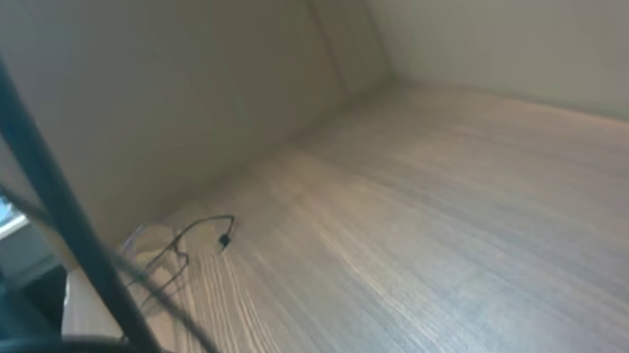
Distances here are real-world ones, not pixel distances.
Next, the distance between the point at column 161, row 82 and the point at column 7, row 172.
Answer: 32.2 cm.
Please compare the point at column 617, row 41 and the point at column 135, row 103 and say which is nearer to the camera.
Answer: The point at column 617, row 41.
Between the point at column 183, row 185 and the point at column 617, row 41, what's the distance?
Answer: 76.8 cm.
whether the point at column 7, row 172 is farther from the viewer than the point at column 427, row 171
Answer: Yes.
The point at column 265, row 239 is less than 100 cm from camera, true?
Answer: Yes.
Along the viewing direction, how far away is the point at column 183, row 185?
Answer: 102.5 cm.
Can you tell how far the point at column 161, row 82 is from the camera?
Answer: 96.0 cm.
